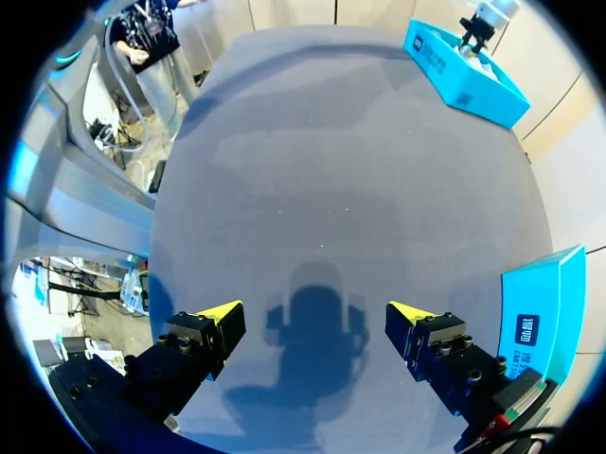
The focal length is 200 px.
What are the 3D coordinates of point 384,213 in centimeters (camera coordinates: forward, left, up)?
(27.6, -9.9, 2.8)

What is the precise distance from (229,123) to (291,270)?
30.8 cm

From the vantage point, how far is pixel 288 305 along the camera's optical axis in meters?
0.248

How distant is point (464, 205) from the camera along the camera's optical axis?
27.7 cm

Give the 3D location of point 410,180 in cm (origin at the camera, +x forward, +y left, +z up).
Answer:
(28.9, -15.2, 8.5)

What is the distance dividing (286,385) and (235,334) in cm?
20.9

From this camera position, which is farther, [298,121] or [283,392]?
[298,121]

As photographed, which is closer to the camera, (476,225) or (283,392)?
(283,392)

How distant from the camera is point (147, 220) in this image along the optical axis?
0.508 m

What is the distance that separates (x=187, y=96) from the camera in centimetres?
105.4

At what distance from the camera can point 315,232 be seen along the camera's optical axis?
0.889 ft

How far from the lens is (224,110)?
0.338 m

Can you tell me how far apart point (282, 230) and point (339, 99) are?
0.942 feet

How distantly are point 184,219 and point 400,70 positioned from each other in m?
0.627

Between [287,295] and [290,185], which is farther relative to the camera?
[290,185]

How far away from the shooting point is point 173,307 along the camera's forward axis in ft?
0.804

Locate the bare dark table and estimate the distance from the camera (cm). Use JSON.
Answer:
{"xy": [359, 169], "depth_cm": 29.3}

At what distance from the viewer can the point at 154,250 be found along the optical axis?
268 mm
